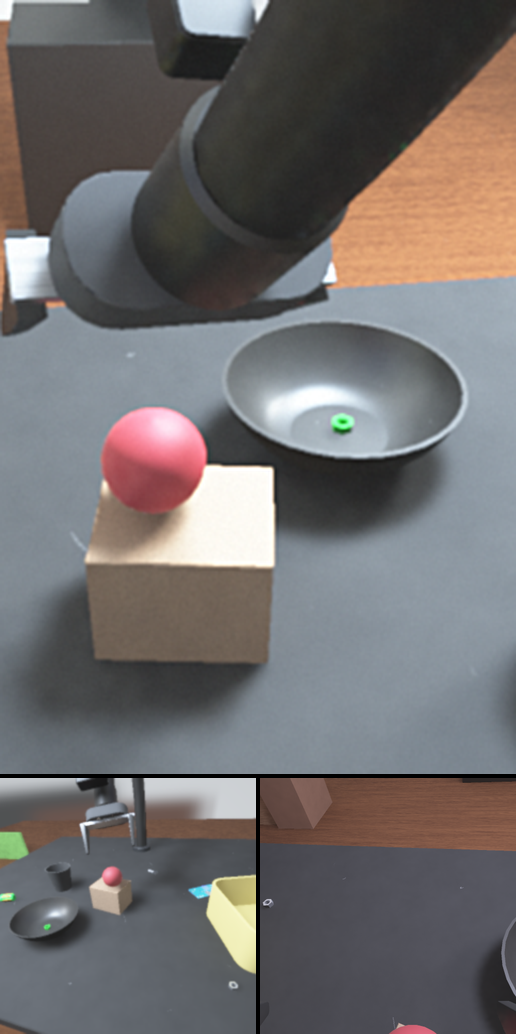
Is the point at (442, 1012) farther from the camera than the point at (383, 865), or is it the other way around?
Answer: the point at (383, 865)
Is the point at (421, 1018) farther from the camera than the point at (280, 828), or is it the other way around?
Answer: the point at (280, 828)
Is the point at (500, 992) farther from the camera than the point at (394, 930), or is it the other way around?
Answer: the point at (394, 930)
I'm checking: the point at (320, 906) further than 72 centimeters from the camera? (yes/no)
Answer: no
